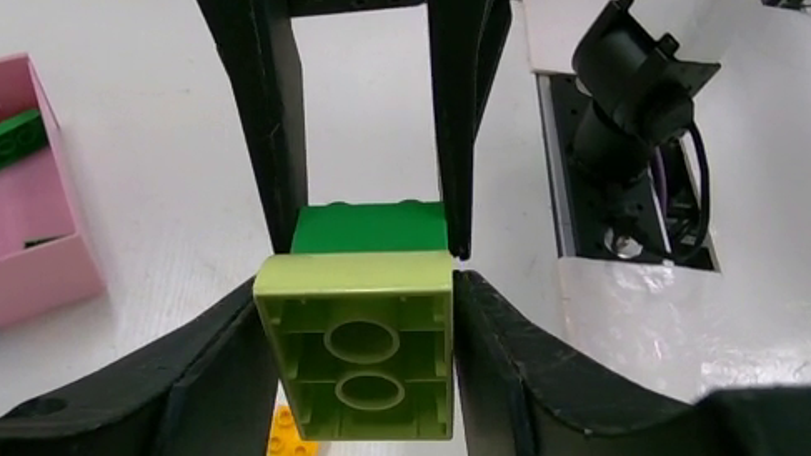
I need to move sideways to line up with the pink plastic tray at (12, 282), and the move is 219 millimetres left.
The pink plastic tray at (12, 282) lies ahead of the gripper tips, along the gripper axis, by 130 millimetres.
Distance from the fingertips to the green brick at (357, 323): 17 millimetres.
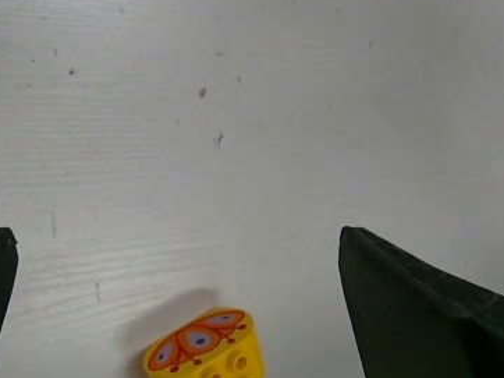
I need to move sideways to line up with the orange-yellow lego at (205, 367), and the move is 11 millimetres right.
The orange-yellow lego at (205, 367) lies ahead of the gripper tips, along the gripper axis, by 13 millimetres.
